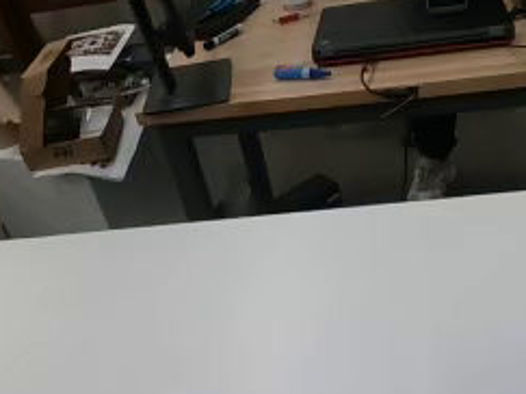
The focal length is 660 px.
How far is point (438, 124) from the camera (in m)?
1.899
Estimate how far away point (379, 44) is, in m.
1.233
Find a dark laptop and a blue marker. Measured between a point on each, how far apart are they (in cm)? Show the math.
Dark laptop: at (390, 29), depth ~ 127.5 cm
Blue marker: at (284, 72), depth ~ 125.3 cm
Difference in the image plane ~ 22.3 cm
Depth difference = 127.5 - 125.3 = 2.2 cm
Straight-line distance = sqrt(difference in the image plane**2 + depth difference**2) = sqrt(22.3**2 + 2.2**2) = 22.4 cm
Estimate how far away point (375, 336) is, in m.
0.553
